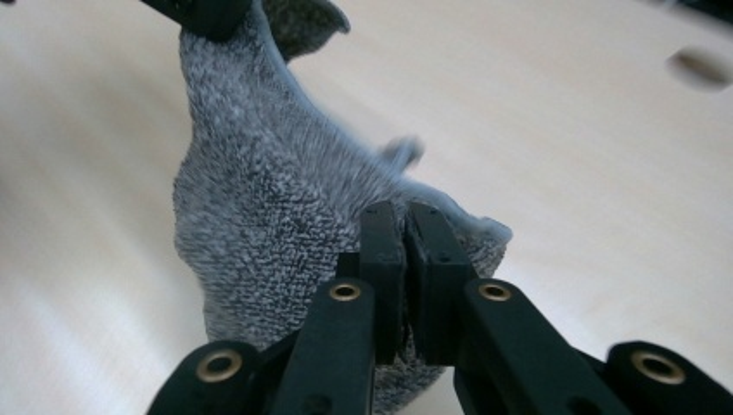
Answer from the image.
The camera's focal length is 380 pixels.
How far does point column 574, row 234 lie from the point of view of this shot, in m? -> approx. 0.21 m
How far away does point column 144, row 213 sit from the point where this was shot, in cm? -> approx. 20 cm
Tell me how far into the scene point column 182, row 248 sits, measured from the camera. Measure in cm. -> approx. 13 cm
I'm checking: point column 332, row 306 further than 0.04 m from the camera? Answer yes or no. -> yes
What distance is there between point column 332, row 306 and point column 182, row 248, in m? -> approx. 0.09 m
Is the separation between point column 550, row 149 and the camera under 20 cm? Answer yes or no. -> no
